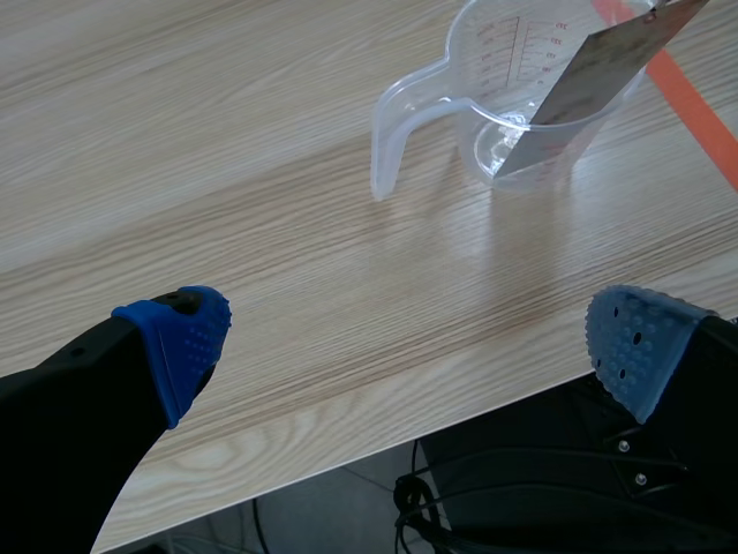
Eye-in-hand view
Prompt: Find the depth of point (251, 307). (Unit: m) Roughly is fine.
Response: 0.29 meters.

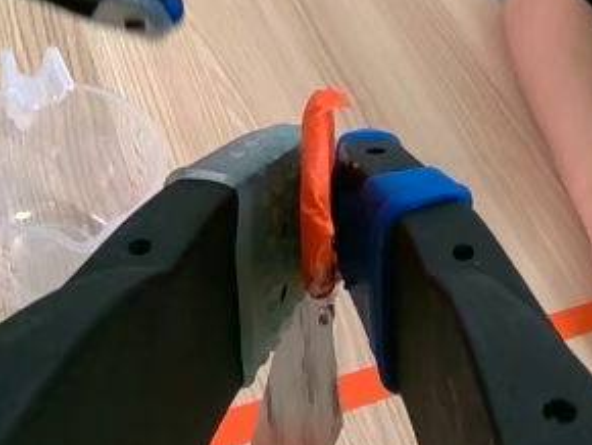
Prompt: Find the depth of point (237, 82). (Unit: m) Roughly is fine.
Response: 0.57 meters.

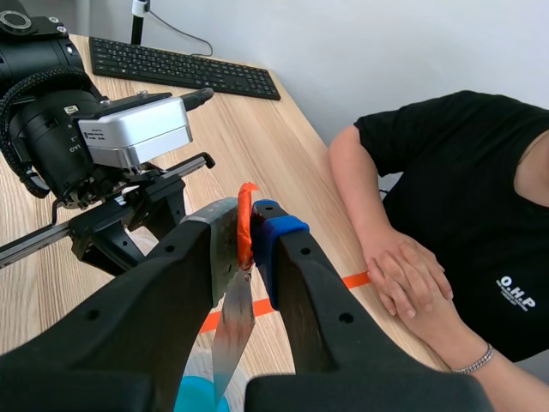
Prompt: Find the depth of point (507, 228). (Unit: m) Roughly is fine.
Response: 0.51 meters.

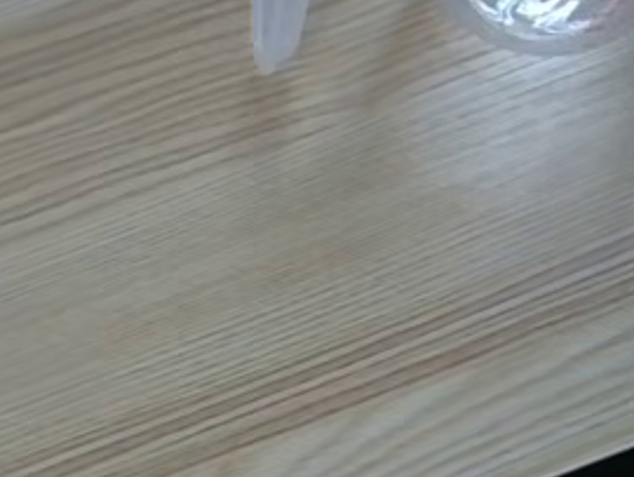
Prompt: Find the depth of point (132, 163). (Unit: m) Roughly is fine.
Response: 0.29 meters.

